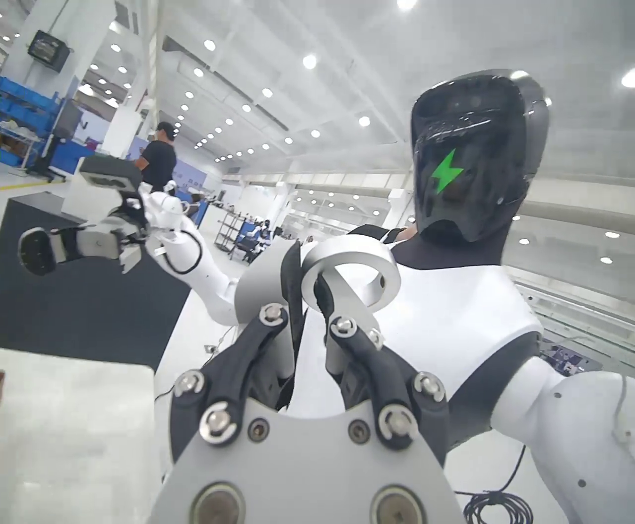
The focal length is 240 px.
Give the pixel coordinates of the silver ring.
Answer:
[364,257]

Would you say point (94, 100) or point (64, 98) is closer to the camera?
point (64, 98)

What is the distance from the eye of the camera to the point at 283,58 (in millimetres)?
4832

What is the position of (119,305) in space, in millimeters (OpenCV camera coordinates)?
(-872, 184, 1048)

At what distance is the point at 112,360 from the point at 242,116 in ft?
26.48

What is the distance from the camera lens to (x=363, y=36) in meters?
3.79

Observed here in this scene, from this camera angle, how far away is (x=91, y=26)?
3.58 meters

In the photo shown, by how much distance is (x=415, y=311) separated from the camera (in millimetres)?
278

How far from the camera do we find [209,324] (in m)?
2.54

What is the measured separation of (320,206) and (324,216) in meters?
0.43

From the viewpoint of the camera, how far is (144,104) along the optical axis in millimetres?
6443

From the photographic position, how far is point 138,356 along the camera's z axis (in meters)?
1.17

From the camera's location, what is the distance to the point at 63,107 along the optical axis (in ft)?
13.13

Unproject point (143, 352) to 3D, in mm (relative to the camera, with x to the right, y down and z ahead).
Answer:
(-850, 446, 1175)

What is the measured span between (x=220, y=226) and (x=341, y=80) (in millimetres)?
4570

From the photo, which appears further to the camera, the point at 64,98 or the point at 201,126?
the point at 201,126

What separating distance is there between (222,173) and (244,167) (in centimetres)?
82.9

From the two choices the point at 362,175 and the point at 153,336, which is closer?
the point at 153,336
